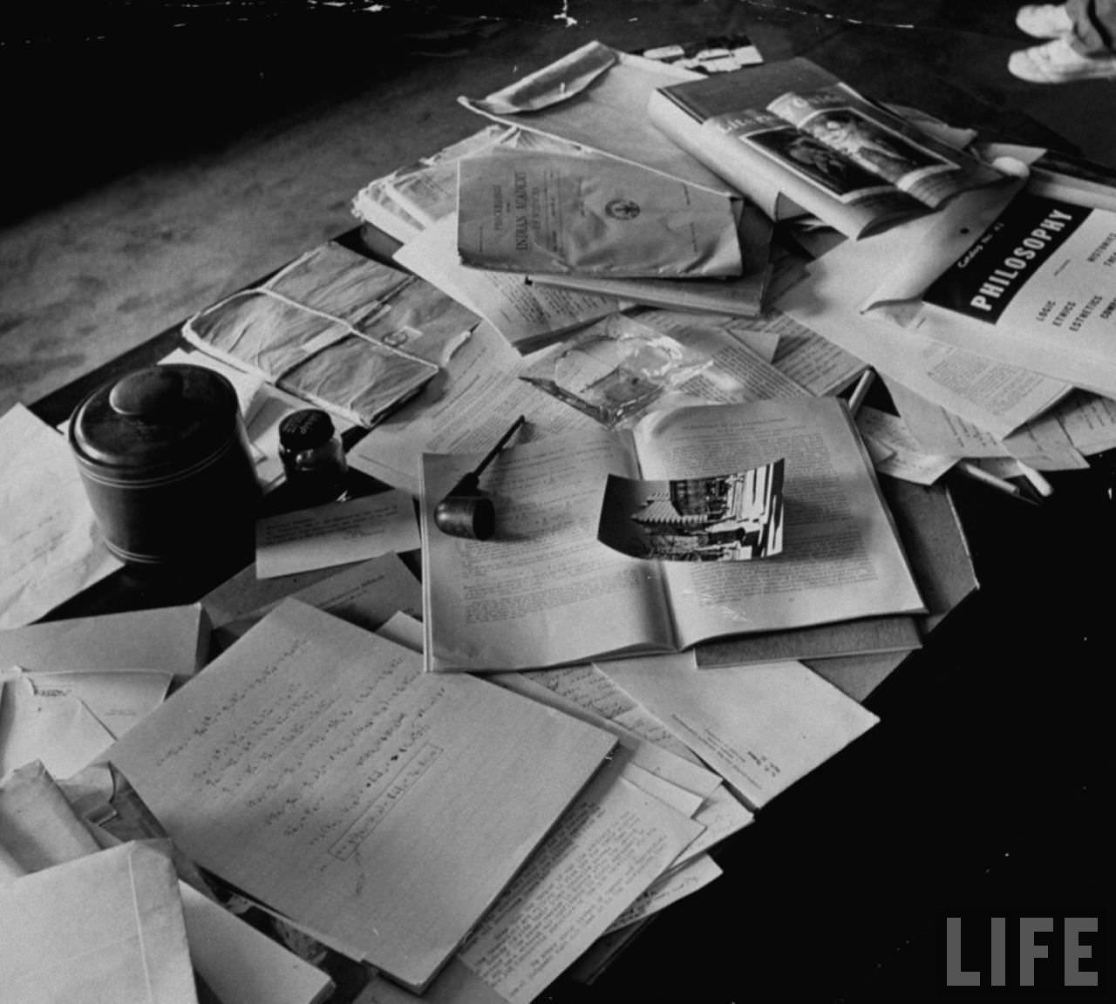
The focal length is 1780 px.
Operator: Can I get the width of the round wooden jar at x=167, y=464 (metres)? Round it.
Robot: 0.13 m
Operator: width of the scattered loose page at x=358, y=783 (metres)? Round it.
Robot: 0.18 m
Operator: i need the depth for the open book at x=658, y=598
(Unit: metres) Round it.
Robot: 1.16 m
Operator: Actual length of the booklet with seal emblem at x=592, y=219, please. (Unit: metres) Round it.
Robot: 0.23 m
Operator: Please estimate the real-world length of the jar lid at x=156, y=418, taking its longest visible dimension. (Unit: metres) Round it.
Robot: 0.11 m
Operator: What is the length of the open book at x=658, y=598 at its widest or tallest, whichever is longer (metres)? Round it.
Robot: 0.31 m
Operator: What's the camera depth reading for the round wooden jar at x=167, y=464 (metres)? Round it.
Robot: 1.14 m
